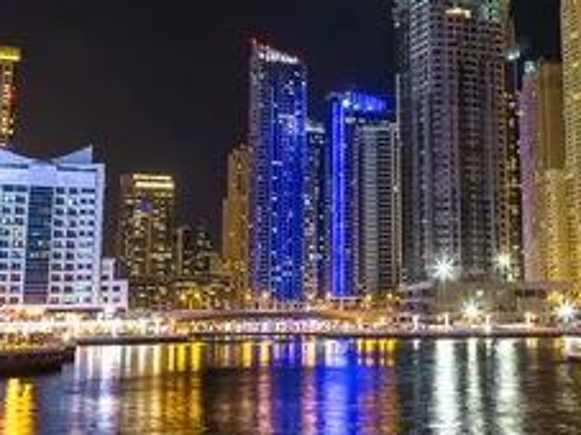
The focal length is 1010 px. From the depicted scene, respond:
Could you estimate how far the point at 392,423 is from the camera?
2561 inches

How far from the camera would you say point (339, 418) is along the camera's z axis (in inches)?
2723

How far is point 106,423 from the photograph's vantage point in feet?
224

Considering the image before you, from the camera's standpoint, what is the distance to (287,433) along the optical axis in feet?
199

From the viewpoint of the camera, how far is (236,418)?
231 feet

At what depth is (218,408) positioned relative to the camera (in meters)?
78.7

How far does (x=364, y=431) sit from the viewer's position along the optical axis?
2405 inches

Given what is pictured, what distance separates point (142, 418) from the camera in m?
71.9

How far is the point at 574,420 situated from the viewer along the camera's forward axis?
63.5 meters
